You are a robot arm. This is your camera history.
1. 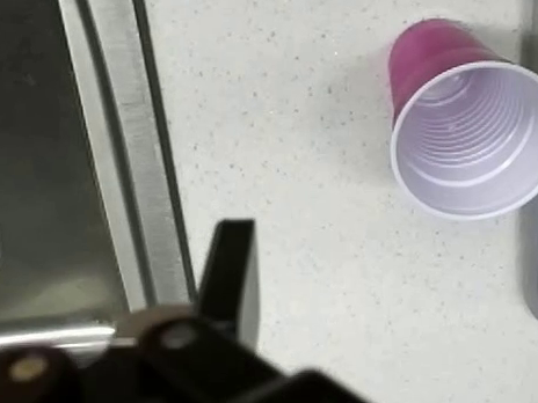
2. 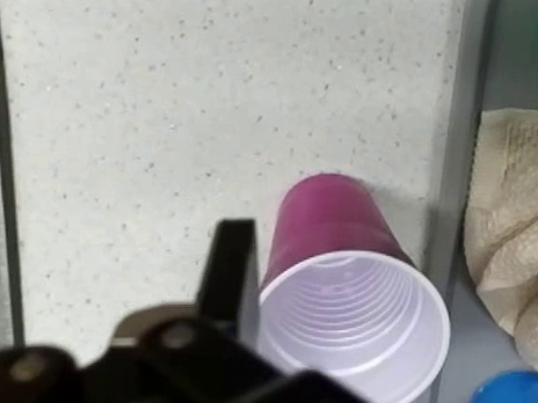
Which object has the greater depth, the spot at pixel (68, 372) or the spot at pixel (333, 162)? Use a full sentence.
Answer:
As for the spot at pixel (68, 372) and the spot at pixel (333, 162), the farther away is the spot at pixel (333, 162).
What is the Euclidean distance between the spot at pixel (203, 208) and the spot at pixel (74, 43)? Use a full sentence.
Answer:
The 3D distance between the spot at pixel (203, 208) and the spot at pixel (74, 43) comes to 11.4 centimeters.
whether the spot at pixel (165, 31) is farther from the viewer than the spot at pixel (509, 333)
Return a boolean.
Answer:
False
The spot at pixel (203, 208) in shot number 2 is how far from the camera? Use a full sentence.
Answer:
The distance from the camera to the spot at pixel (203, 208) in shot number 2 is 48.4 centimeters.
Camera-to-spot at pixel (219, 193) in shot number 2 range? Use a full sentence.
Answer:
The spot at pixel (219, 193) in shot number 2 sits 48.1 centimeters from the camera.
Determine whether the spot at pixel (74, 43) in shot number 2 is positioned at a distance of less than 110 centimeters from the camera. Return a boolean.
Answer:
True
